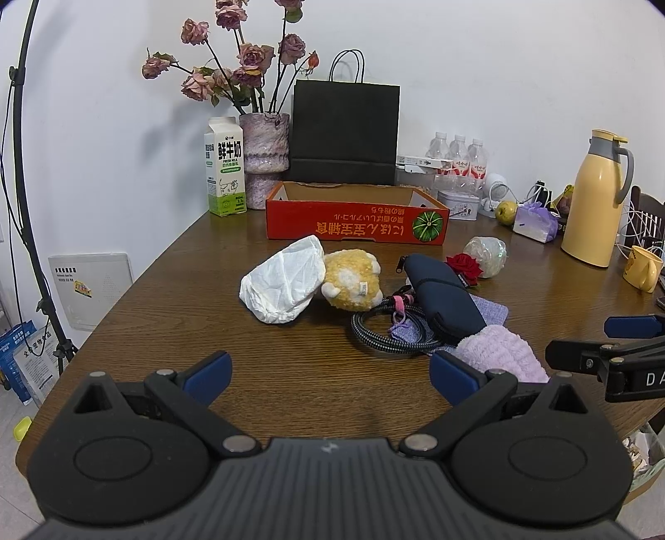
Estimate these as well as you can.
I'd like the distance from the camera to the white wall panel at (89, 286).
89.0cm

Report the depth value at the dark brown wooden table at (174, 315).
31.2cm

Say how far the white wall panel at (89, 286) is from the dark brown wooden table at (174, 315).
92.2cm

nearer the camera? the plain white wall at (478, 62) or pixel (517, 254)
pixel (517, 254)

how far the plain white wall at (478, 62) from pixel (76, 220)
140.7cm

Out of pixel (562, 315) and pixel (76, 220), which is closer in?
pixel (562, 315)

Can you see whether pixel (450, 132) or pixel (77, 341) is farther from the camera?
pixel (77, 341)

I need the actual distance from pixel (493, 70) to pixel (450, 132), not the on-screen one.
27.6cm

